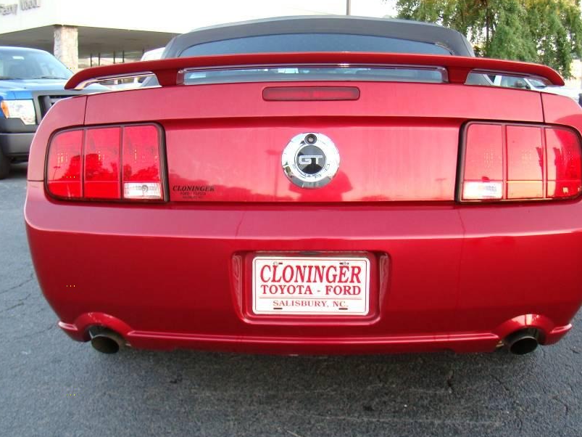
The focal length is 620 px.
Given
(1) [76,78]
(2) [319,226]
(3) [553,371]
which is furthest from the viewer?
(3) [553,371]

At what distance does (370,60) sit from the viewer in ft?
6.62

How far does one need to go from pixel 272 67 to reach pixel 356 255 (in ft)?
2.28

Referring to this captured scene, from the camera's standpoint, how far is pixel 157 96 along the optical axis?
6.88 ft

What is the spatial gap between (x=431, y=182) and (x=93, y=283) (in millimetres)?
1172

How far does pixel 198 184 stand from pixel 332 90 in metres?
0.54

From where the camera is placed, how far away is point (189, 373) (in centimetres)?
271

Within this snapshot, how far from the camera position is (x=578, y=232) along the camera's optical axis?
79.1 inches

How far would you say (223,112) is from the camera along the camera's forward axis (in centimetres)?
202

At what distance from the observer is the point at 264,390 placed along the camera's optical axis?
256 centimetres

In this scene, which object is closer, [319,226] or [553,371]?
[319,226]

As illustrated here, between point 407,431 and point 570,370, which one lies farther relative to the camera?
point 570,370

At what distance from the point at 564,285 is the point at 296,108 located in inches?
41.6

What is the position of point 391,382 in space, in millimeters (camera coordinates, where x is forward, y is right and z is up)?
(2621, 423, -690)

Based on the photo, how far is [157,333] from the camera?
2117 mm

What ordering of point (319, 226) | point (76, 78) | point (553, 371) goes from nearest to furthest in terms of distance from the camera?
point (319, 226), point (76, 78), point (553, 371)

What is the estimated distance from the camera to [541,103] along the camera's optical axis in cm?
209

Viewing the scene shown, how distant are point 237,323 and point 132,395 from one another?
2.59 feet

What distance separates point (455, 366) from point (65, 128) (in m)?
1.91

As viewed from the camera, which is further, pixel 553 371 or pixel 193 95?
pixel 553 371

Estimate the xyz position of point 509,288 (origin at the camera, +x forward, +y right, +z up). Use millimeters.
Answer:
(1992, 707, -225)

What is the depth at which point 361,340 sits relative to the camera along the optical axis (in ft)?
6.61

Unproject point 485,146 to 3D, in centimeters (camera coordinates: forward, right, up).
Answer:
(204, 65, 24)
